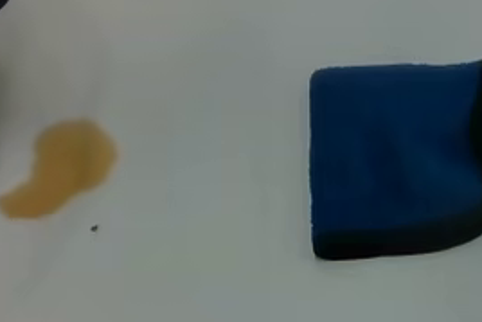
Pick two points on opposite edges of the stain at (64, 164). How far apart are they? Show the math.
Actual size ≈ 7.4 cm
Edge pixels: (11, 219), (101, 128)
Size in the image = sqrt((101 - 11)^2 + (219 - 128)^2) = 128 px
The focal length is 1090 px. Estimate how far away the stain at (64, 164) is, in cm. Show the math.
Distance = focal length * actual size / size in the image = 1090 * 7.4 / 128 = 63.0 cm
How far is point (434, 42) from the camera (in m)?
0.65
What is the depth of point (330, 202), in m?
0.58
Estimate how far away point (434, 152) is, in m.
0.60
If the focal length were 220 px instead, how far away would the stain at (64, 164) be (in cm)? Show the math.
Distance = focal length * actual size / size in the image = 220 * 7.4 / 128 = 12.7 cm
